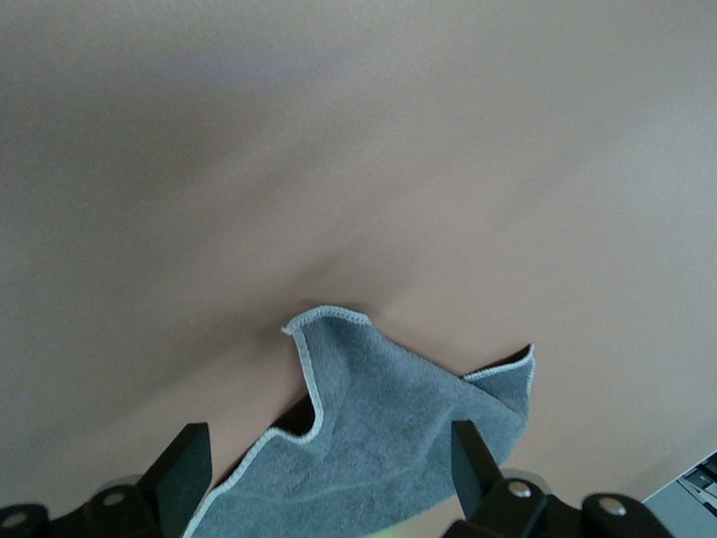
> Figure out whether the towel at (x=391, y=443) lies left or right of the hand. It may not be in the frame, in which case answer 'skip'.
right
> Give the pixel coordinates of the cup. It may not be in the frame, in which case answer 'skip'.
skip
